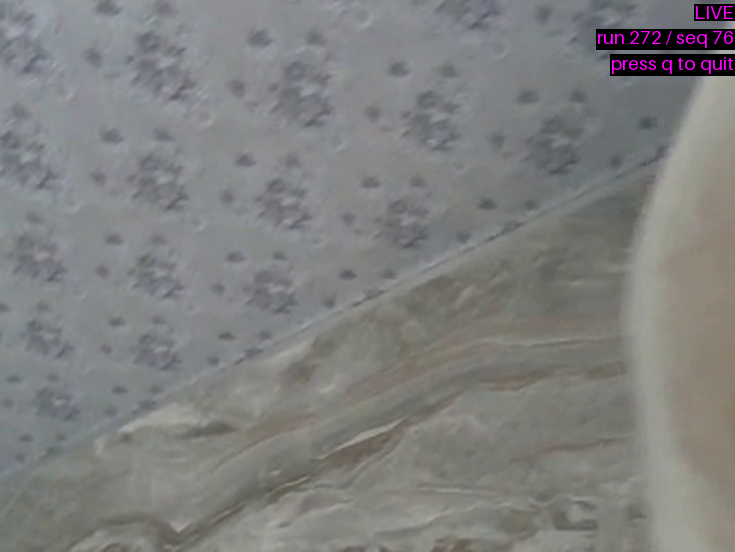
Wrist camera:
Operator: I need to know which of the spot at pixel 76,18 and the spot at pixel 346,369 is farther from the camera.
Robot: spot at pixel 346,369
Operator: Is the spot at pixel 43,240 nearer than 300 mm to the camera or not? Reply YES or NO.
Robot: NO.
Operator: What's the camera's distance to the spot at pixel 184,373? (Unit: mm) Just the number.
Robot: 718
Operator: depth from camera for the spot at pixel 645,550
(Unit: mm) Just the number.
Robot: 434
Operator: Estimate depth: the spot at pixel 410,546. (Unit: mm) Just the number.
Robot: 506
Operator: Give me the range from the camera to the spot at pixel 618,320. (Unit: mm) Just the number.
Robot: 528
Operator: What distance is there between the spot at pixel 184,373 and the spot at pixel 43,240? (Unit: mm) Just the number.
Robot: 173
